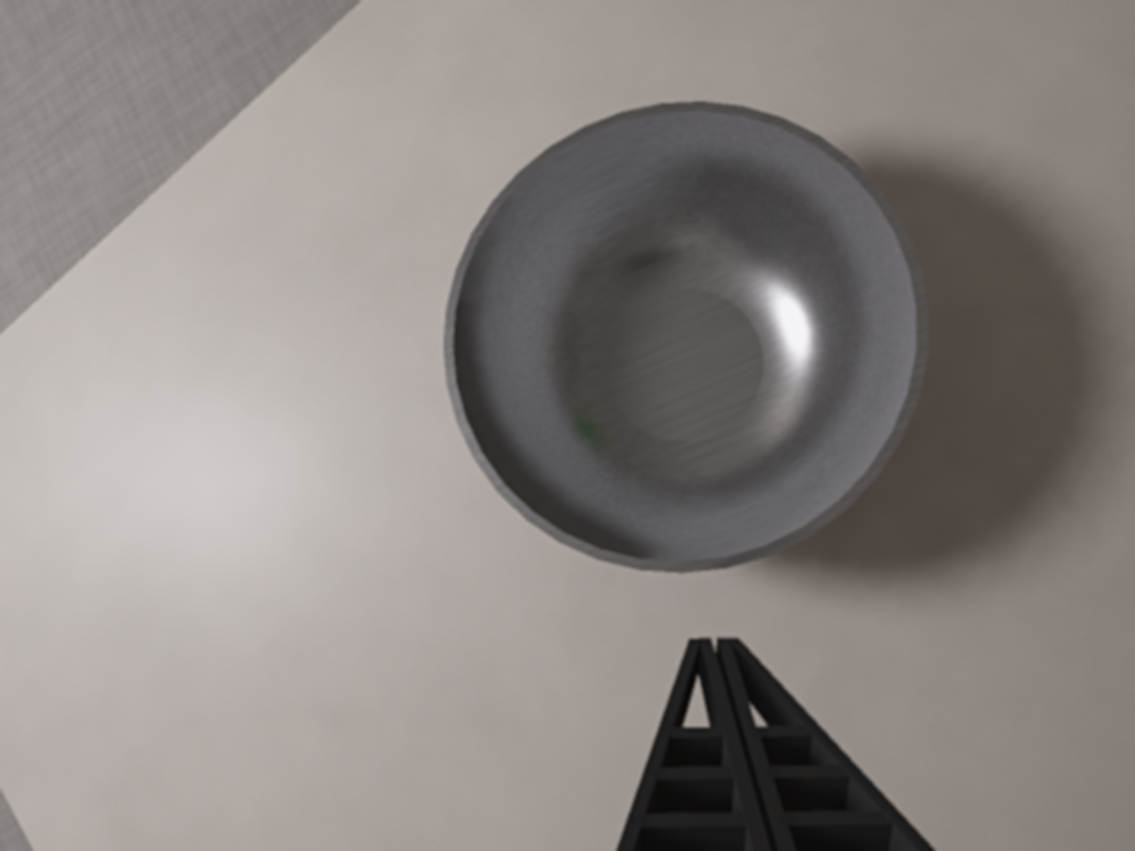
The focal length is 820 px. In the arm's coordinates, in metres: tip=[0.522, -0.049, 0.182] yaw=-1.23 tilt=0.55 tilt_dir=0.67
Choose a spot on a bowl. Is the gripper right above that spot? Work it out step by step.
Bowl: pixel (685, 337)
Where the gripper would land: (728, 588)
Error right in the image ~ -0.011 m
Error up in the image ~ 0.082 m
Image right, in the arm's axes = (cos(yaw), sin(yaw)) = (cos(-1.23), sin(-1.23)) = (0.334, -0.942)
Image up, in the arm's axes = (-sin(yaw), cos(yaw)) = (0.942, 0.334)
Move = error right * image right + error up * image up = -0.011 * (0.334, -0.942) + 0.082 * (0.942, 0.334) = (0.074, 0.038) m
Goal = tip + move = (0.522, -0.049) + (0.074, 0.038) = (0.596, -0.011) m
Distance to move = sqrt(0.074**2 + 0.038**2) = 0.083 m
Lined up (within 0.02 m)? 0.083 >= 0.02, so no
